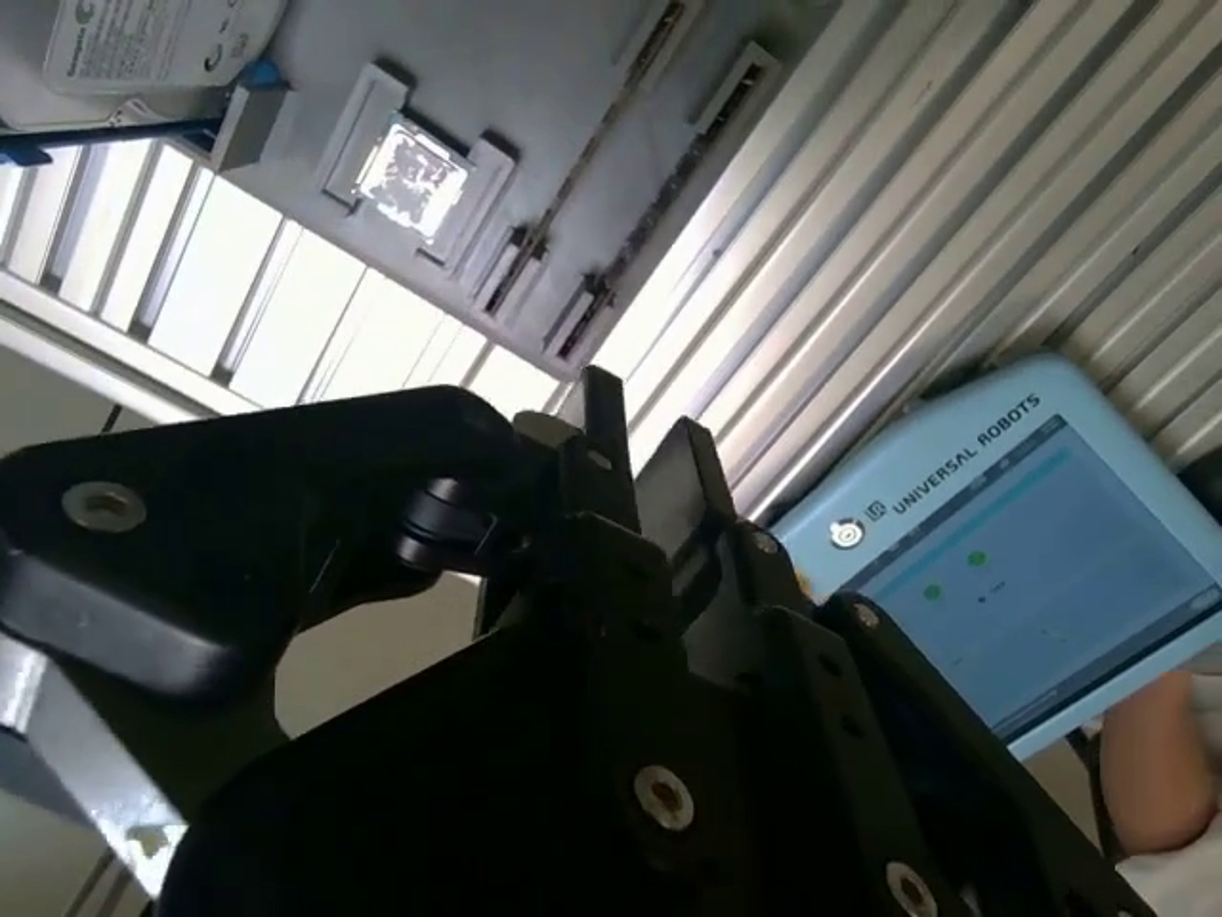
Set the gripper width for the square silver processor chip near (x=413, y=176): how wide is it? 3.7 centimeters.
